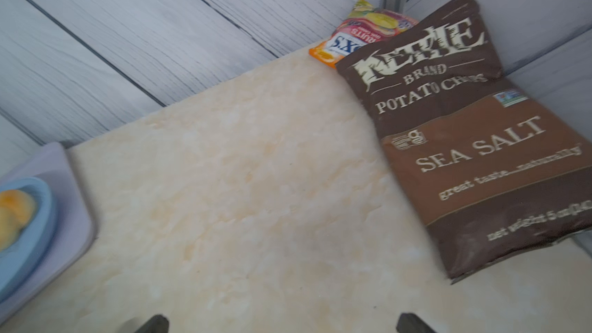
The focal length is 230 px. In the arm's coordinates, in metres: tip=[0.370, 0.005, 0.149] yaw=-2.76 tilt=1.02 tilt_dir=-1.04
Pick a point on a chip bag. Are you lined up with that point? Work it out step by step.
Chip bag: pixel (485, 151)
Where the gripper would land if it went straight down: (317, 324)
Gap right in the image ≈ 0.165 m
Gap up in the image ≈ 0.127 m
Image right, in the arm's axes = (cos(yaw), sin(yaw)) = (cos(-2.76), sin(-2.76)) = (-0.928, -0.372)
Image up, in the arm's axes = (-sin(yaw), cos(yaw)) = (0.372, -0.928)
Move = gap right × image right + gap up × image up = 0.165 × (-0.928, -0.372) + 0.127 × (0.372, -0.928) = (-0.106, -0.179) m
Goal = tip + move = (0.370, 0.005) + (-0.106, -0.179) = (0.264, -0.174) m
Distance to move = √((-0.106)² + (-0.179)²) = 0.208 m
Lined up (within 0.02 m)? 0.208 ≥ 0.02, so no
